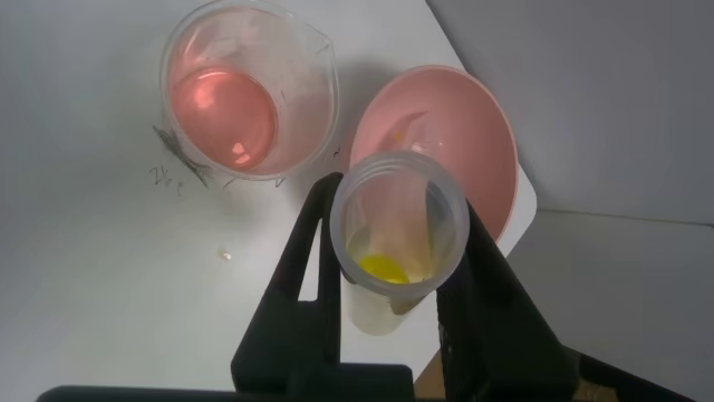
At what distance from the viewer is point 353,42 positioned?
11.68 inches

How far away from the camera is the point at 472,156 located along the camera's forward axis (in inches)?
11.98

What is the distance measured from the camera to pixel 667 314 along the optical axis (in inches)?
16.43

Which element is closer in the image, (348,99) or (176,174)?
(176,174)

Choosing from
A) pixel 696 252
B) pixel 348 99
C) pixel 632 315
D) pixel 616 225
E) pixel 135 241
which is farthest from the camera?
pixel 632 315

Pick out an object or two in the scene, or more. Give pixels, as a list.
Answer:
- tube (393,241)

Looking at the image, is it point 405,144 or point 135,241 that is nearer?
point 135,241

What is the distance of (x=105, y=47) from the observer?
22.0 centimetres

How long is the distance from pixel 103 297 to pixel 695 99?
1.338 ft

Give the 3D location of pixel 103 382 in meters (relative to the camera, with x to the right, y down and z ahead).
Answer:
(-0.160, 0.113, 0.228)

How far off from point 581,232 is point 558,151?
124 mm

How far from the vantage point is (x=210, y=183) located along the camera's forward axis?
0.826ft

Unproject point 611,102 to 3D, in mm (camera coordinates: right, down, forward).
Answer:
(201, -80, 279)

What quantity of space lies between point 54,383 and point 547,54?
1.350 ft

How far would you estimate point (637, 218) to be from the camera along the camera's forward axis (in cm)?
34.6

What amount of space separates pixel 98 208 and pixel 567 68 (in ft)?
1.150

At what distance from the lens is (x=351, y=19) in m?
0.296

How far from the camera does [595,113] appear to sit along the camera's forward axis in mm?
296
